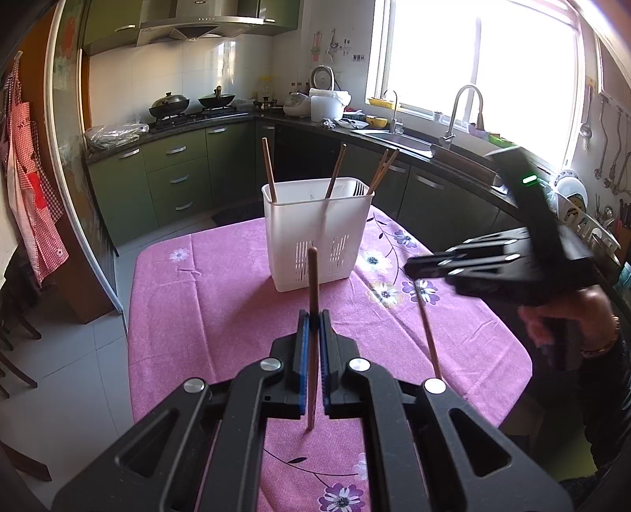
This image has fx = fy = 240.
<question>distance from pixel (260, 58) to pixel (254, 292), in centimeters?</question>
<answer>244.7 cm.</answer>
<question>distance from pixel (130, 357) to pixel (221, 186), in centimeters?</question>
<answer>172.6 cm.</answer>
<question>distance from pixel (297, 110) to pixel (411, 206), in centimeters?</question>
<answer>101.2 cm.</answer>
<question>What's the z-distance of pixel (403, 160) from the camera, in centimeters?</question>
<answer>90.3 cm.</answer>
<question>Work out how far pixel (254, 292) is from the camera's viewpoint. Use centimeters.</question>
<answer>37.4 cm.</answer>
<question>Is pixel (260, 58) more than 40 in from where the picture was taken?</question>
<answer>Yes.</answer>
